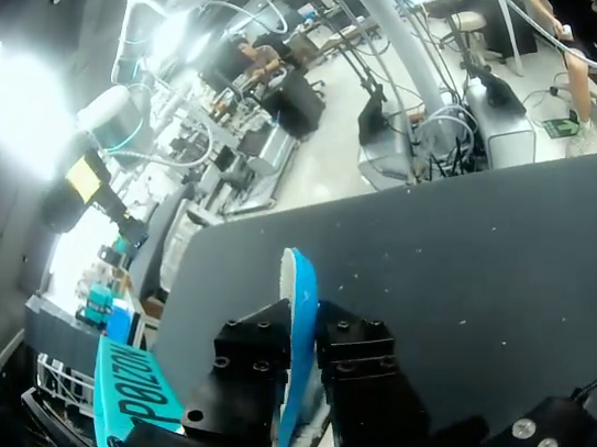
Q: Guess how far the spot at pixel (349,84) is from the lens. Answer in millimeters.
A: I'd estimate 2202 mm.
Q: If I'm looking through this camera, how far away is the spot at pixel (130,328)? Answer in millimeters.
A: Looks like 926 mm.
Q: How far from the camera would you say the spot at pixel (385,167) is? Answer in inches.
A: Roughly 36.3 in from the viewpoint.
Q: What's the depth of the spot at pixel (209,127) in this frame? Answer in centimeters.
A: Depth: 185.5 cm.
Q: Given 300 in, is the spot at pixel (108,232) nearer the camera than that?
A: yes
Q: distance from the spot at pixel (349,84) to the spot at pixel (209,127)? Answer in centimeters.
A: Looks like 156.5 cm.
